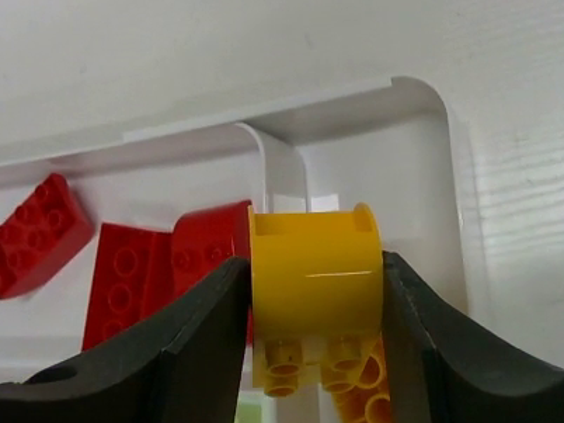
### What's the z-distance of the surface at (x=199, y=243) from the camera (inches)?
9.3 inches

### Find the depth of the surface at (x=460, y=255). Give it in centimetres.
21.0 centimetres

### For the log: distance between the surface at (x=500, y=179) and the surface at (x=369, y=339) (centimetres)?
9.9 centimetres

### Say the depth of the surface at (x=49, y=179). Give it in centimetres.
27.7 centimetres

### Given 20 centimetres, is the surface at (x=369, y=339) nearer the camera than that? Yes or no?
yes

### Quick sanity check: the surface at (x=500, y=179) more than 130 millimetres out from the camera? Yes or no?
yes

